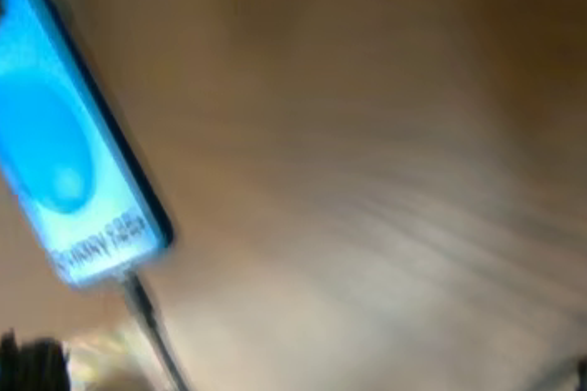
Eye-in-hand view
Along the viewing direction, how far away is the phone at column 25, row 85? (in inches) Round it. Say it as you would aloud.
Seven inches
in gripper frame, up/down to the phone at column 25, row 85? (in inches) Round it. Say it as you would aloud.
Up one inch
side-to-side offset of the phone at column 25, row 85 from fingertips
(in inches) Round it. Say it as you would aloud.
Left four inches
